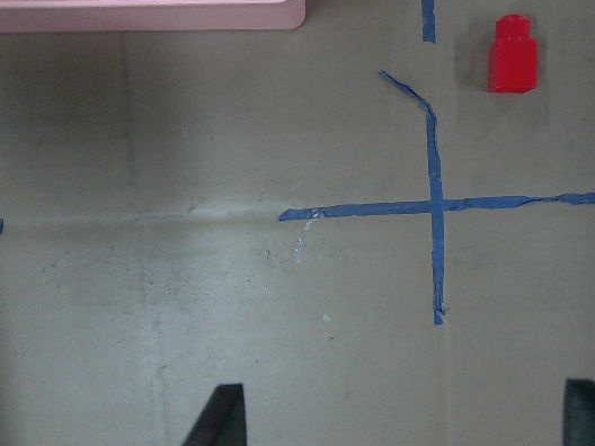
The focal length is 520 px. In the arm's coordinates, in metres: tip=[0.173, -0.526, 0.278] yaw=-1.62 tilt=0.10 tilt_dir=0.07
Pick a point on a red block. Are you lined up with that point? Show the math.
Red block: at (514, 50)
Spot straight below the gripper: (382, 269)
Error right in the picture ≈ 0.104 m
Error up in the picture ≈ 0.170 m
Picture right, in the arm's axes = (cos(yaw), sin(yaw)) = (cos(-1.62), sin(-1.62)) = (-0.049, -0.999)
Picture up, in the arm's axes = (-sin(yaw), cos(yaw)) = (0.999, -0.049)
Move = error right × picture right + error up × picture up = 0.104 × (-0.049, -0.999) + 0.170 × (0.999, -0.049) = (0.165, -0.112) m
Goal = tip + move = (0.173, -0.526) + (0.165, -0.112) = (0.338, -0.638) m
Length of the move = √(0.165² + (-0.112)²) = 0.199 m
Lined up (within 0.02 m)? 0.199 ≥ 0.02, so no
